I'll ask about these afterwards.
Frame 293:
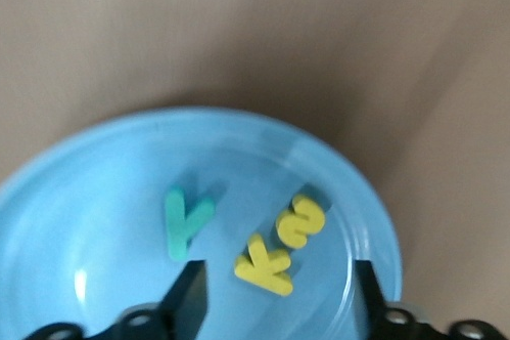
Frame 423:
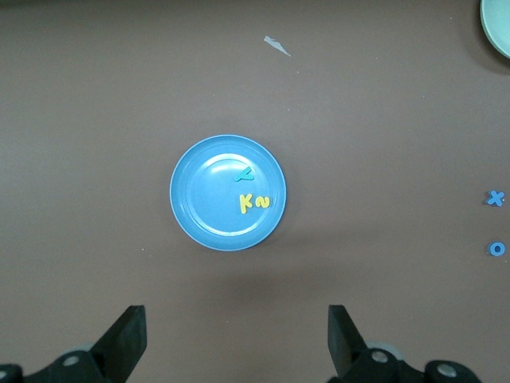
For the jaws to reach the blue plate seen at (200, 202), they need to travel 8.9 cm to the left, 1.6 cm up and 37.9 cm forward.
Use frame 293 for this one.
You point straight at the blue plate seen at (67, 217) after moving 9.5 cm to the left and 2.2 cm up.
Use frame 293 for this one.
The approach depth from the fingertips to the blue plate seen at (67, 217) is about 1.2 cm.
